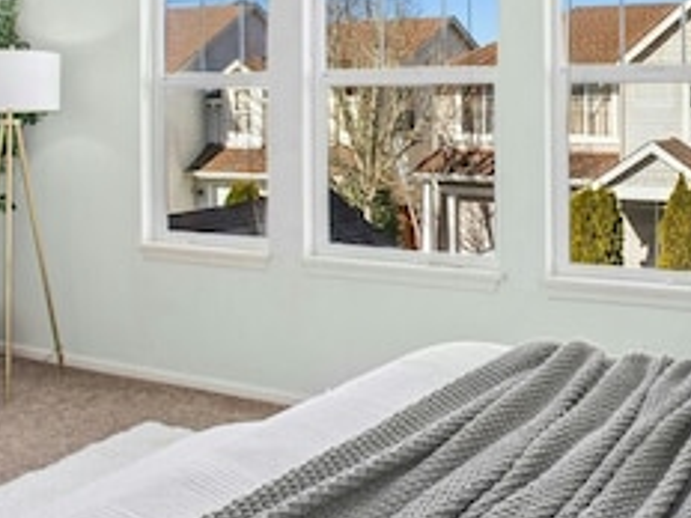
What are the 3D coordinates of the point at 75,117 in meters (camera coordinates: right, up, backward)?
(-1.23, 0.66, -5.16)

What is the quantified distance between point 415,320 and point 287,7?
1.41 m

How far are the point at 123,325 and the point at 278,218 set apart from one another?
3.38 feet

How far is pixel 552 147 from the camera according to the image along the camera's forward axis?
3841 millimetres

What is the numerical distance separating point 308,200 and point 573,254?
120 centimetres

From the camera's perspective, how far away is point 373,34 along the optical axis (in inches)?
170

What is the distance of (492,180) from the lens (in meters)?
4.05

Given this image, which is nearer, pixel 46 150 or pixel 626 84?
pixel 626 84

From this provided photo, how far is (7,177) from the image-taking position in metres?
5.33

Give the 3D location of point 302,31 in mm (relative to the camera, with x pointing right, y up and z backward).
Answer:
(-166, 950, -4444)

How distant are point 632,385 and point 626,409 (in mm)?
249

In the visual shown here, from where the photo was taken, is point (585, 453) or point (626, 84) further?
point (626, 84)

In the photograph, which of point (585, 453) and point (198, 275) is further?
point (198, 275)

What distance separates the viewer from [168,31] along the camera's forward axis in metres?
4.96

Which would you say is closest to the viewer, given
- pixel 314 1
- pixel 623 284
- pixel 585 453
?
pixel 585 453

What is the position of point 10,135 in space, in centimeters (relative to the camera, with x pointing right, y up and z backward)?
(-154, 58, -521)

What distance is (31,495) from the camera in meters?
3.52

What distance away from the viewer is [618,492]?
1523 millimetres

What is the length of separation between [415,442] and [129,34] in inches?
141

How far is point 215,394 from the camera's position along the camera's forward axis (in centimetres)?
474

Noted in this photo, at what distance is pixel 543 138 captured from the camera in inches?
150

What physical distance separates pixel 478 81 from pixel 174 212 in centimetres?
170

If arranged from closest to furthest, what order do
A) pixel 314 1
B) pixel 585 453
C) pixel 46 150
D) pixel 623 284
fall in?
pixel 585 453 → pixel 623 284 → pixel 314 1 → pixel 46 150
